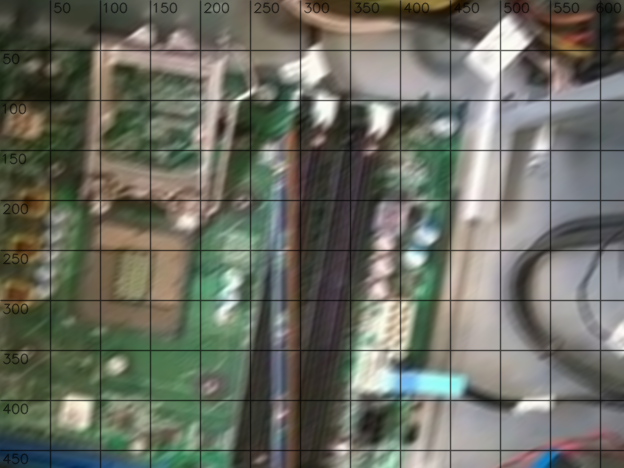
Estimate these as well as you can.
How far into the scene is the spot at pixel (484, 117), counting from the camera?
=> roughly 34.1 centimetres
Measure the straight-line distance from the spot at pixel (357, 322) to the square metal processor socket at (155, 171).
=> roughly 10.0 centimetres
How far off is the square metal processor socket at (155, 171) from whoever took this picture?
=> roughly 32.0 centimetres
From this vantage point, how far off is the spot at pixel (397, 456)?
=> roughly 33.8 centimetres
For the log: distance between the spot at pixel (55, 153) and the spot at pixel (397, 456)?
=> roughly 18.3 centimetres
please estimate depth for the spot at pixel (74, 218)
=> roughly 32.0 centimetres
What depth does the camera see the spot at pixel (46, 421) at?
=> roughly 32.4 centimetres
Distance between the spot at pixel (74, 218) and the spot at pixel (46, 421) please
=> roughly 8.3 centimetres
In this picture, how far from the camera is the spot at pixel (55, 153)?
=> roughly 31.9 centimetres
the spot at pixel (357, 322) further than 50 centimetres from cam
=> no
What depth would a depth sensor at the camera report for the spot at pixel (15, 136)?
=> roughly 31.7 centimetres
